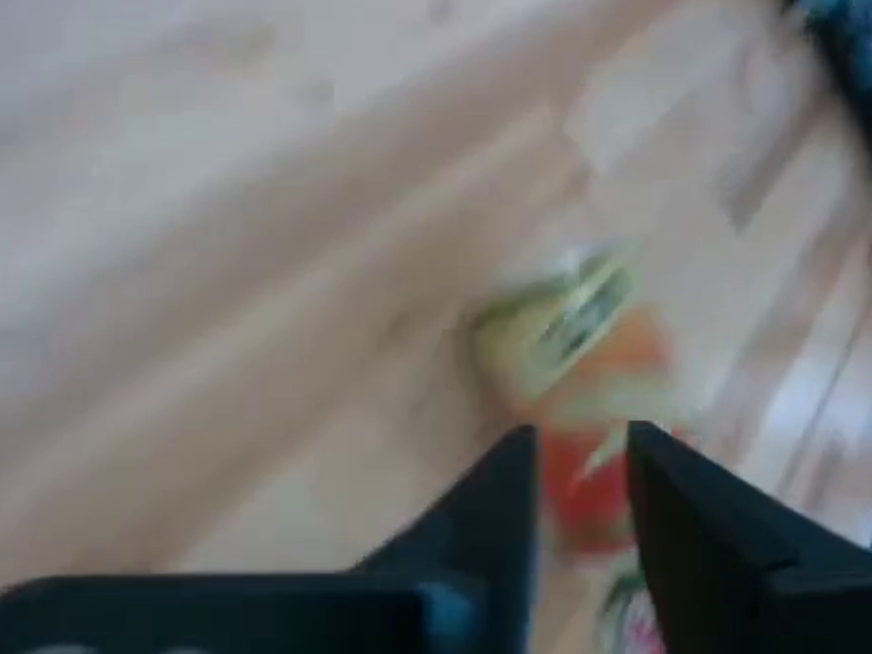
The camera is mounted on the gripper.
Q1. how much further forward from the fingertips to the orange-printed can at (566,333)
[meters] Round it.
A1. 0.12

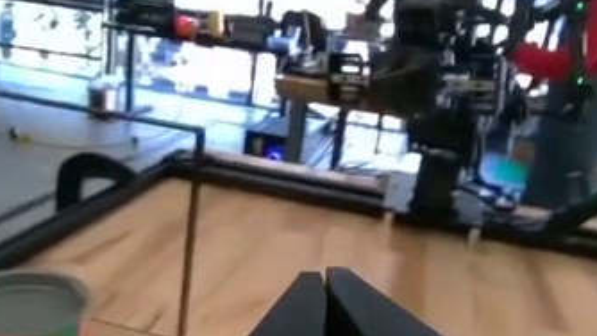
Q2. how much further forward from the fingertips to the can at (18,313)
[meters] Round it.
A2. 0.14

